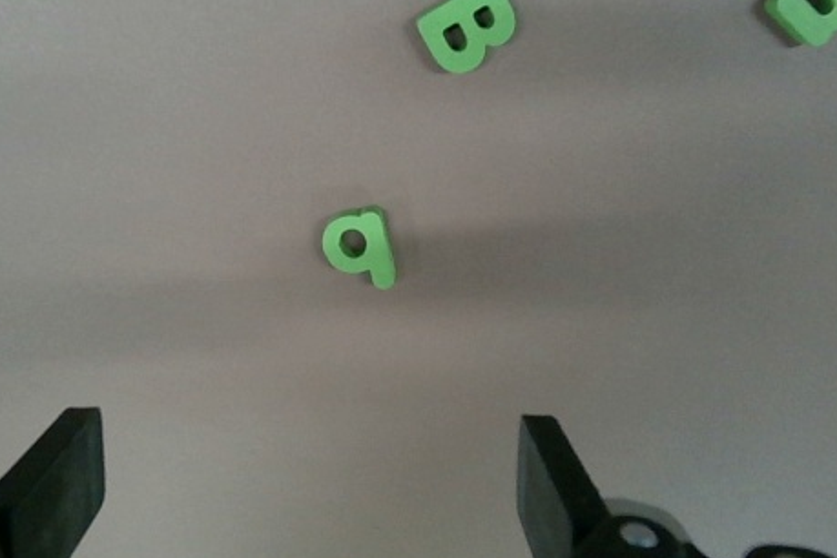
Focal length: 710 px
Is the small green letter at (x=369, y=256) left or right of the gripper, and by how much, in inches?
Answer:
Right 0.6 in.
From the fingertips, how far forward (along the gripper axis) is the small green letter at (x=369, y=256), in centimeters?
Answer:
Around 11.0 cm.
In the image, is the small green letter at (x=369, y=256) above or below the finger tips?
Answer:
Above.
